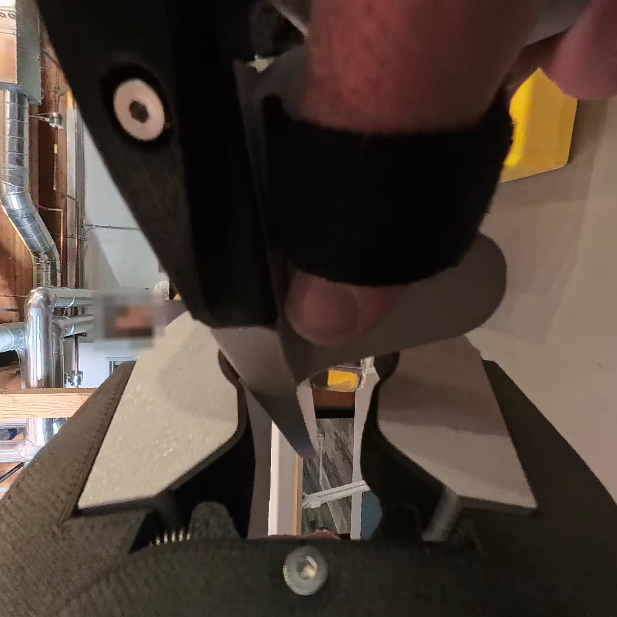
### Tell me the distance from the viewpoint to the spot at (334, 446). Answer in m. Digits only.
3.773

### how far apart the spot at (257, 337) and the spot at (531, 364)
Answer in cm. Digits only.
26.5

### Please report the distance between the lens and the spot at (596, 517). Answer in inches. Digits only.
2.3

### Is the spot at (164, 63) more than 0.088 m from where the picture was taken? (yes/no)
No

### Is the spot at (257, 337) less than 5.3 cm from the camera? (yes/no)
No

